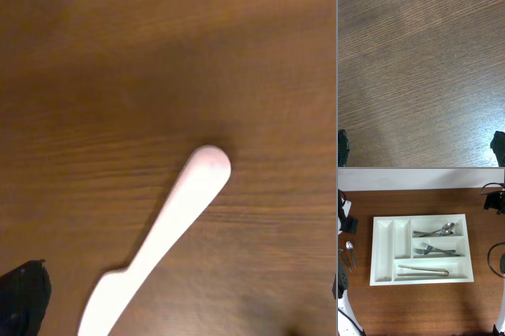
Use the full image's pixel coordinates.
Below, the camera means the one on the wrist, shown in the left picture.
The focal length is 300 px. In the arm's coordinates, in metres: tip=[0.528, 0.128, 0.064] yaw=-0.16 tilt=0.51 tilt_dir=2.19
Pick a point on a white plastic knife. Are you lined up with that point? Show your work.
White plastic knife: at (173, 219)
Where the gripper would land: (239, 222)
Gap right in the image ≈ -0.037 m
Gap up in the image ≈ -0.002 m
Image right, in the arm's axes = (cos(yaw), sin(yaw)) = (cos(-0.16), sin(-0.16)) = (0.987, -0.159)
Image up, in the arm's axes = (-sin(yaw), cos(yaw)) = (0.159, 0.987)
Move = gap right * image right + gap up * image up = -0.037 * (0.987, -0.159) + (-0.002) * (0.159, 0.987) = (-0.037, 0.004) m
Target = tip + move = (0.528, 0.128) + (-0.037, 0.004) = (0.491, 0.132) m
Length of the move = sqrt((-0.037)^2 + 0.004^2) = 0.037 m
Lined up (within 0.02 m)? 0.037 >= 0.02, so no
